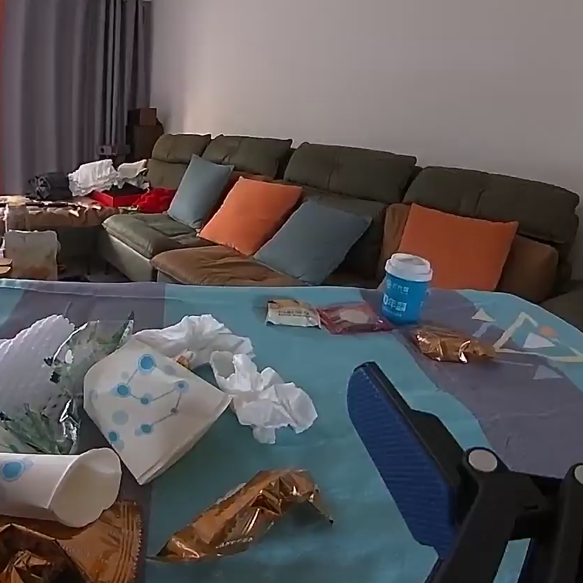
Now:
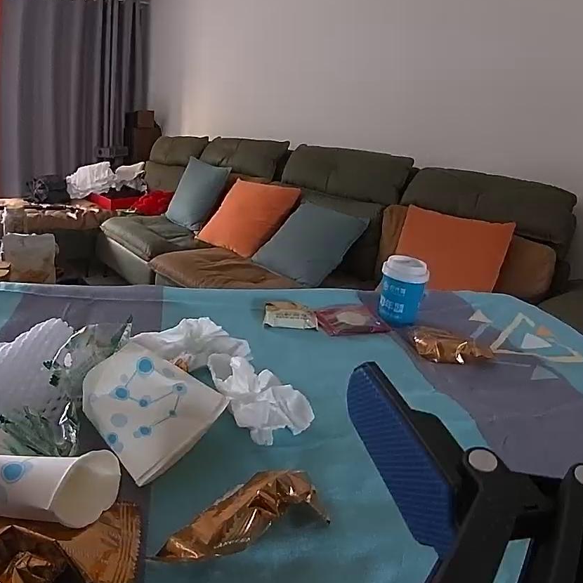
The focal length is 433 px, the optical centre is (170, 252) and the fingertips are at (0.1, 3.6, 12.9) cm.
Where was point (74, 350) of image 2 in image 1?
[75, 347]
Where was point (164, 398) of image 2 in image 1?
[166, 396]
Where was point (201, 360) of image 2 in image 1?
[204, 358]
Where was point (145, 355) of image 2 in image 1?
[146, 352]
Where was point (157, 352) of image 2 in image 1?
[159, 349]
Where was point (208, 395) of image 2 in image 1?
[211, 392]
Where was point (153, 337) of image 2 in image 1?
[155, 334]
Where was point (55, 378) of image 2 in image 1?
[55, 375]
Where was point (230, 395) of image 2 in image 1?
[233, 393]
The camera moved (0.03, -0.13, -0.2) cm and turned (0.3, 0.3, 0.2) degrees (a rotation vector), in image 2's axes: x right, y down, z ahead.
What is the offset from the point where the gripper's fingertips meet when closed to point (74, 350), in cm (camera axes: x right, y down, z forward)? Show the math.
Match in image 1: (75, 347)
Lens distortion: small
With the camera's turn undone = (75, 347) rotated by (-0.3, -0.3, -0.2) degrees = (73, 350)
Parallax in x = 73 - 74 = -1 px, too small to triangulate
Depth by eye ≈ 28.8 cm
Right of the camera ≈ -6.7 cm
Down from the camera ≈ 6.7 cm
Offset = (right, down, depth) - fingertips = (-6.7, 6.7, 28.8) - (0.1, 3.6, 12.9) = (-6.8, 3.1, 15.9) cm
Would the fingertips close on that exact spot? no
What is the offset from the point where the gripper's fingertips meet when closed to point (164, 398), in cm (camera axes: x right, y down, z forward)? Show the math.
Match in image 1: (166, 396)
Lens distortion: small
With the camera's turn undone = (166, 396) rotated by (-0.3, -0.3, -0.2) degrees = (164, 399)
Parallax in y = 399 - 398 = 1 px, too small to triangulate
Depth by eye ≈ 26.9 cm
Right of the camera ≈ -0.4 cm
Down from the camera ≈ 9.4 cm
Offset = (right, down, depth) - fingertips = (-0.4, 9.4, 26.9) - (0.1, 3.6, 12.9) = (-0.5, 5.8, 14.0) cm
Would the fingertips close on that exact spot? no
